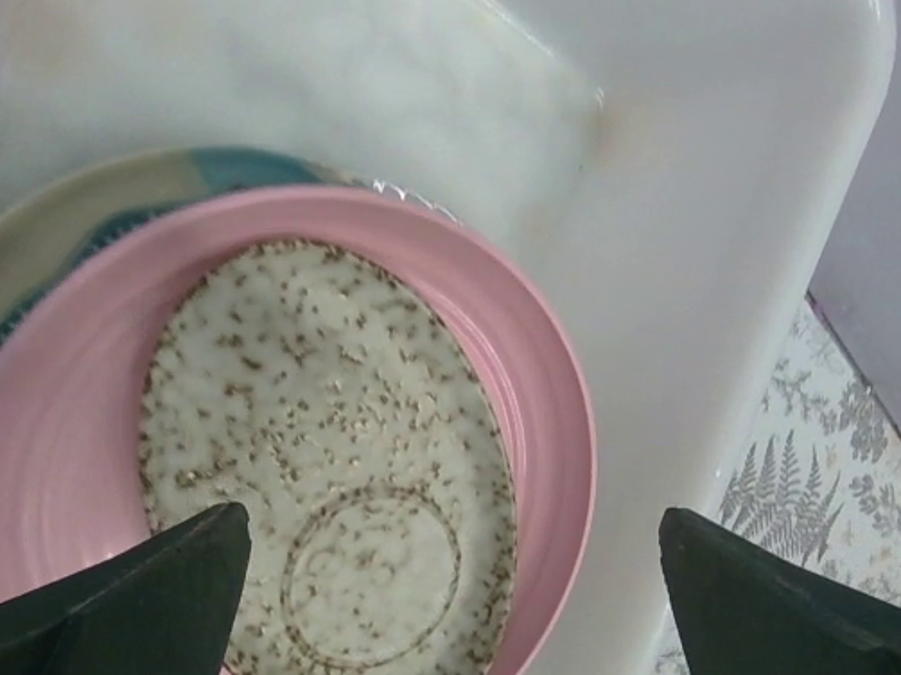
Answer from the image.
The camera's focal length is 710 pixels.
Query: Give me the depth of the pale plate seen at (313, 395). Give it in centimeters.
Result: Approx. 21.4 cm
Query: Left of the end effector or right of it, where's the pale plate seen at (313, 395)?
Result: Left
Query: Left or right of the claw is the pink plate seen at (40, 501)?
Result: Left
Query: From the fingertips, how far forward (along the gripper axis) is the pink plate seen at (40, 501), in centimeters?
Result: Approx. 2.0 cm
